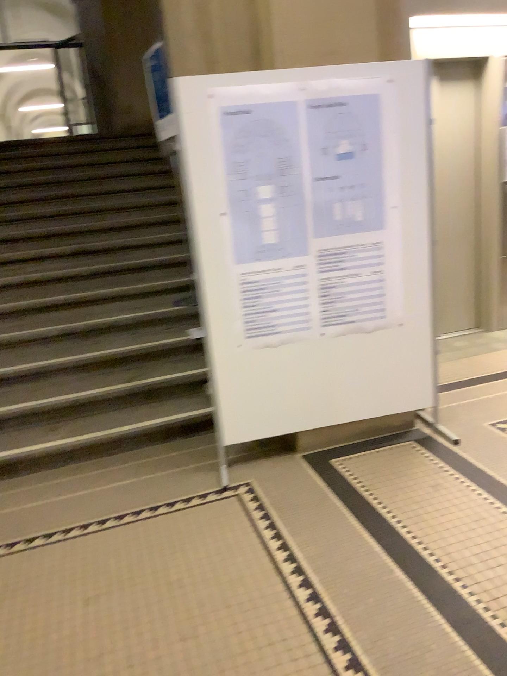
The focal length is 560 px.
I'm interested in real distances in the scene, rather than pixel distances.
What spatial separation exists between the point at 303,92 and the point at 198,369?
180 centimetres

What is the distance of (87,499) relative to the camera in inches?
111

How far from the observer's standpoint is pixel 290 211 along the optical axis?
9.04 feet

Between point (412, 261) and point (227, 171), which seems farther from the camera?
point (412, 261)

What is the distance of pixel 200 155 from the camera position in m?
2.62

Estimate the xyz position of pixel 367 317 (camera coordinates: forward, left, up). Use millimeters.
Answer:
(2977, -606, 72)

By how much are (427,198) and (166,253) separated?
248 centimetres

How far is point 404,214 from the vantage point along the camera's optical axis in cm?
288

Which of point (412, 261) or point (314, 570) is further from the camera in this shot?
point (412, 261)

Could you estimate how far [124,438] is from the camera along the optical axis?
11.2 ft

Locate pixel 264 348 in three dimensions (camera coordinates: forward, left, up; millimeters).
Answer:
(2885, -60, -92)

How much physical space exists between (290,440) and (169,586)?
1.21 metres

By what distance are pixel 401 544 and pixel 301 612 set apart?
1.74 ft

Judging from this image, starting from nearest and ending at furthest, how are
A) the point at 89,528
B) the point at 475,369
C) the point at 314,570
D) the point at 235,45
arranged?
the point at 314,570 → the point at 89,528 → the point at 235,45 → the point at 475,369

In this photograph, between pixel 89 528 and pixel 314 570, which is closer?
pixel 314 570

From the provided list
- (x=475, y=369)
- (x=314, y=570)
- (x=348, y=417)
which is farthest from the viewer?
(x=475, y=369)

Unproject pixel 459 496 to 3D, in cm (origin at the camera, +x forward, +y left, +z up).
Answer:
(249, -91, -73)

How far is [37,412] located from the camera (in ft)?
11.6

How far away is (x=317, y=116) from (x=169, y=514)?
200 cm

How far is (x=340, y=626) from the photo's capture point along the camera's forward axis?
6.08 ft

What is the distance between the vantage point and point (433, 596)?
194cm

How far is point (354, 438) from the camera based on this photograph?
10.3ft

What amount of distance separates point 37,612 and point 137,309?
2468 millimetres
